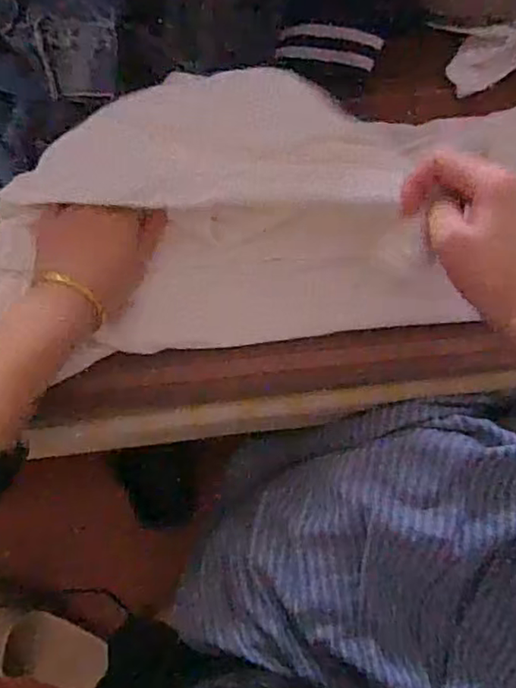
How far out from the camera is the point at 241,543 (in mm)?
504

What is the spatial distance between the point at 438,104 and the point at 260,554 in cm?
41.4

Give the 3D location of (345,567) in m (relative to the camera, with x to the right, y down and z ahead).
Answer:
(0.069, 0.172, 0.457)

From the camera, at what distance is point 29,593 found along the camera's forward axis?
870 millimetres

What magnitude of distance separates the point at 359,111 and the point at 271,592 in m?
0.413

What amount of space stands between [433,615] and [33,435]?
0.343 metres

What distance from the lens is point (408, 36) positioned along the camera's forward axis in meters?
0.517

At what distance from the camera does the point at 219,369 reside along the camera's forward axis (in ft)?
1.705

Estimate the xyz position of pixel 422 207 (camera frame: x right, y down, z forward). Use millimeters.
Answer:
(100, -81, 360)

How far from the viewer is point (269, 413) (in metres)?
0.528

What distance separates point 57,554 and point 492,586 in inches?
25.63

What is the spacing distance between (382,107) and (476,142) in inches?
3.46

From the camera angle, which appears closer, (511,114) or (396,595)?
(396,595)

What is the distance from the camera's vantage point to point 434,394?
0.487 m

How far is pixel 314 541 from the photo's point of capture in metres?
0.468

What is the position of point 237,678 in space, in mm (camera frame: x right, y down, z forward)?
(-14, 255, 455)

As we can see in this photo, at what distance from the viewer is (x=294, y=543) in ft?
1.562

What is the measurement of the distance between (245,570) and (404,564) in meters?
0.130

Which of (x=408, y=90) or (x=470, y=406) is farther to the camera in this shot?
(x=408, y=90)

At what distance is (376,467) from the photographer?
46.9 cm
